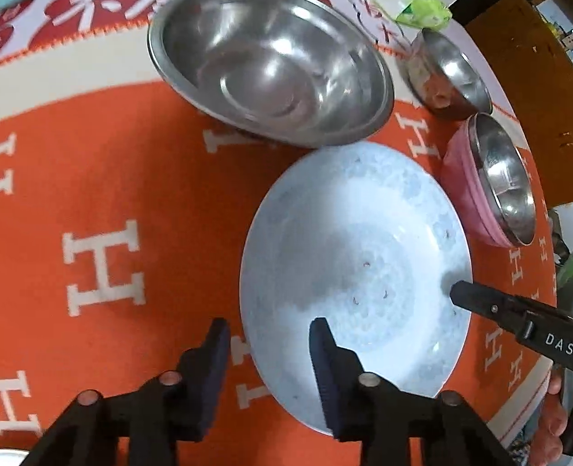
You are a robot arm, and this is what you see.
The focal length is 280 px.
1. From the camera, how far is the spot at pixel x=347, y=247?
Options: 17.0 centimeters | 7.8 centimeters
17.0 centimeters
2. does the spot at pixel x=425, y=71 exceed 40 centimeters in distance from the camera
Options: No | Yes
No
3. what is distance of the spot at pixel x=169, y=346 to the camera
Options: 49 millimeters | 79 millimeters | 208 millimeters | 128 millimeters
128 millimeters
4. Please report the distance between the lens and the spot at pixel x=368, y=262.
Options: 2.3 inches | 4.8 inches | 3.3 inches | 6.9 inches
6.9 inches
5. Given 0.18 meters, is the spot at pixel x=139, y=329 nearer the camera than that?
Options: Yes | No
Yes
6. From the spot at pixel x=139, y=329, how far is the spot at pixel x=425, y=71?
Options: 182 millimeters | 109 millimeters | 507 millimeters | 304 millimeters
304 millimeters
